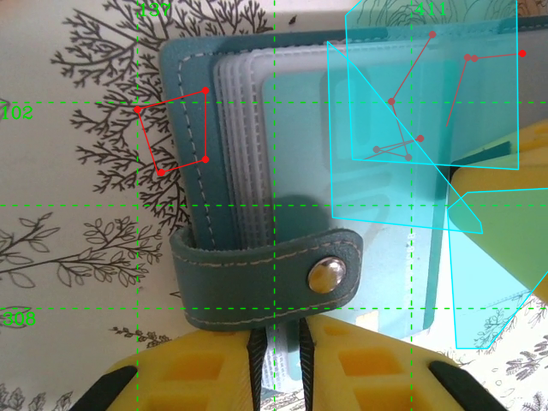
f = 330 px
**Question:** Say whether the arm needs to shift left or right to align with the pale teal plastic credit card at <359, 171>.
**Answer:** right

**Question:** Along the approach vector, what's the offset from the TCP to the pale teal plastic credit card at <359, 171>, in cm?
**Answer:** 1.0

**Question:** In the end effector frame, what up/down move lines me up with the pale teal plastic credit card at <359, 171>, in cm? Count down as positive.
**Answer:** -4.3

